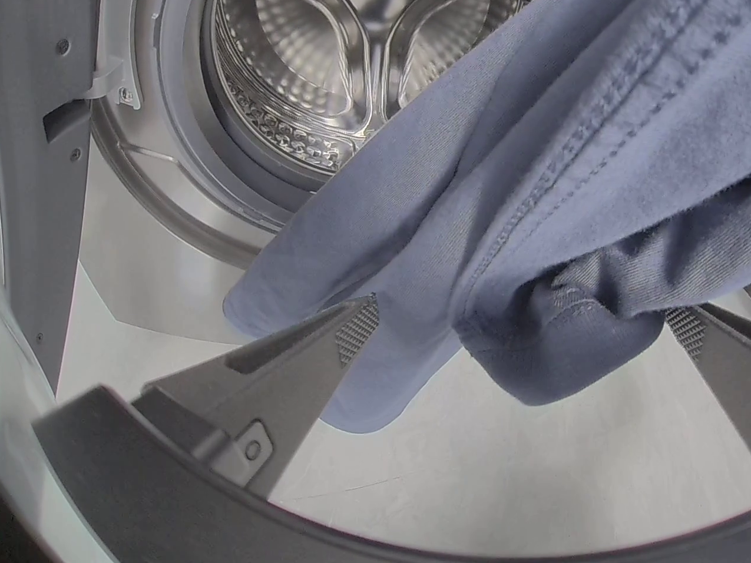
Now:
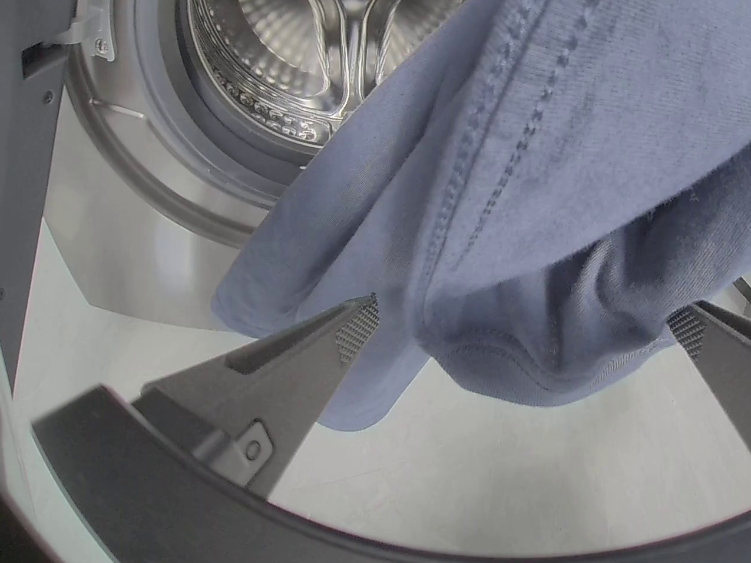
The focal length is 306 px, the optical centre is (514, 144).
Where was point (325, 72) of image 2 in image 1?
[347, 91]
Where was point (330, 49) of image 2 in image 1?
[352, 69]
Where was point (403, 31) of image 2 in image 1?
[425, 49]
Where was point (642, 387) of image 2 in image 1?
[653, 399]
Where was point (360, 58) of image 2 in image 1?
[383, 78]
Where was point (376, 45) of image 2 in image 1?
[398, 65]
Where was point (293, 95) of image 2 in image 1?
[316, 114]
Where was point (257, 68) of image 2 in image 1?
[280, 87]
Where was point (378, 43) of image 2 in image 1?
[401, 63]
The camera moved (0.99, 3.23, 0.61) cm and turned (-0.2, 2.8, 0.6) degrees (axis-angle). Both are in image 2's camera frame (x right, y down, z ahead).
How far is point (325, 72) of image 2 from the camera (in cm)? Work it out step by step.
In image 1: (347, 91)
Lens distortion: too large to triangulate
Estimated depth ≈ 44.6 cm
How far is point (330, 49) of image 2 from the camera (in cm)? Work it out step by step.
In image 1: (352, 69)
Lens distortion: too large to triangulate
Estimated depth ≈ 42.9 cm
